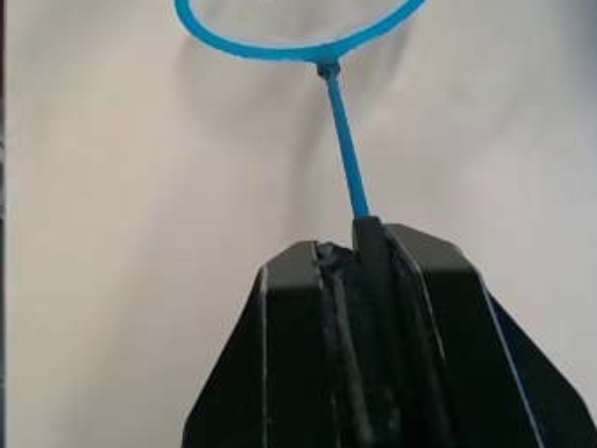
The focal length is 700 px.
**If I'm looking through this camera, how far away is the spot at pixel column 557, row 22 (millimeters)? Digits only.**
209

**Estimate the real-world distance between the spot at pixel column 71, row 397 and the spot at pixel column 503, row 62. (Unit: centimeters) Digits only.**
15.2

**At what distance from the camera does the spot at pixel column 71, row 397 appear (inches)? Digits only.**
6.8

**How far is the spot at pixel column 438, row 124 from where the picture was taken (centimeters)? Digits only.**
19.8

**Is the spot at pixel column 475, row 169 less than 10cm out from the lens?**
No.

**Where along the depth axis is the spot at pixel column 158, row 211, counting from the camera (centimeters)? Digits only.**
19.4

